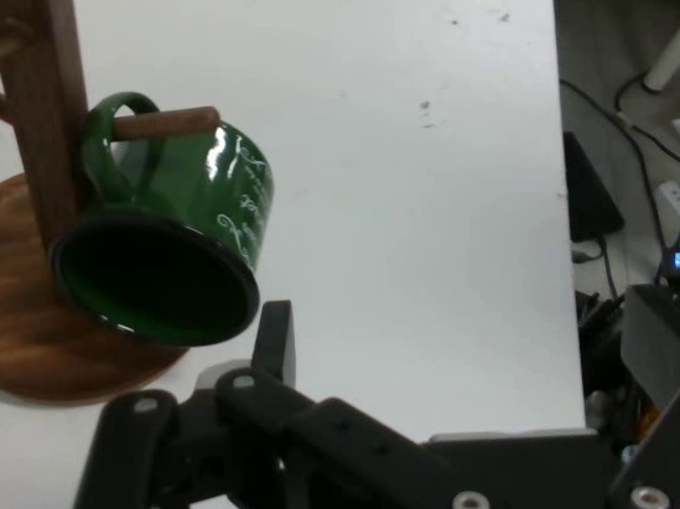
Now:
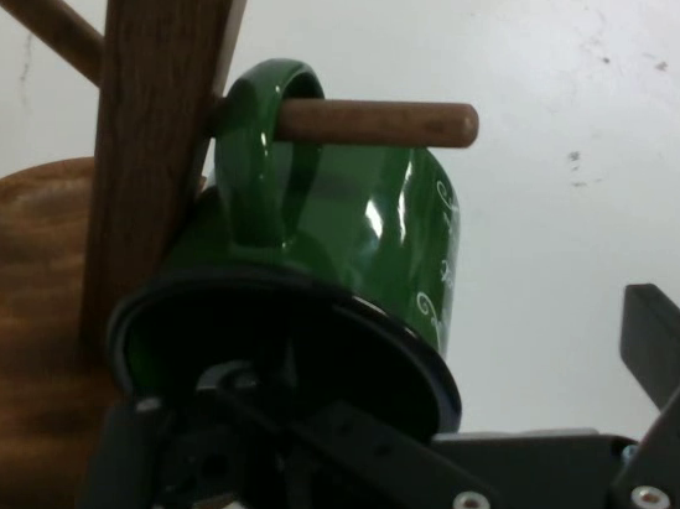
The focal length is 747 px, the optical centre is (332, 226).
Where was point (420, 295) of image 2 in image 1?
[220, 215]
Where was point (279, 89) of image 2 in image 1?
[114, 112]
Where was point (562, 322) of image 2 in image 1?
[411, 230]
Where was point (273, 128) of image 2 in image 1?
[110, 135]
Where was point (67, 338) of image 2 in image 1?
[46, 286]
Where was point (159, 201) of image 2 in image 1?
[65, 186]
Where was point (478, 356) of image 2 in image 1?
[345, 262]
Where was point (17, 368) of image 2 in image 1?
[16, 308]
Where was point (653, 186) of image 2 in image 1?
[490, 118]
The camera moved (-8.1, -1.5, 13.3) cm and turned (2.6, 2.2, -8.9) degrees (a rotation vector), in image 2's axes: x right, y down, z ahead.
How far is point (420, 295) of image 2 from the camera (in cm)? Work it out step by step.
Match in image 1: (220, 215)
Lens distortion: small
Without the rotation = (220, 215) rotated by (-2.6, -2.2, 8.9) degrees = (191, 229)
Parallax in x = 191 - 420 = -229 px
Pixels from centre = 191 - 332 = -141 px
Depth = (focal length · move right - pixels from centre · move ahead) / parallax = (747 · (-8.1) - (-141) · 13.3) / (-229) = (-6050.7 - (-1875.3)) / (-229) = -4175.4 / (-229) = 18.2 cm
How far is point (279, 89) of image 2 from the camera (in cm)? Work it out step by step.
Match in image 1: (114, 112)
Lens distortion: small
Without the rotation = (114, 112) rotated by (-2.6, -2.2, 8.9) degrees = (102, 111)
Parallax in x = 102 - 279 = -177 px
Pixels from centre = 102 - 332 = -230 px
Depth = (focal length · move right - pixels from centre · move ahead) / parallax = (747 · (-8.1) - (-230) · 13.3) / (-177) = (-6050.7 - (-3059)) / (-177) = -2991.7 / (-177) = 16.9 cm
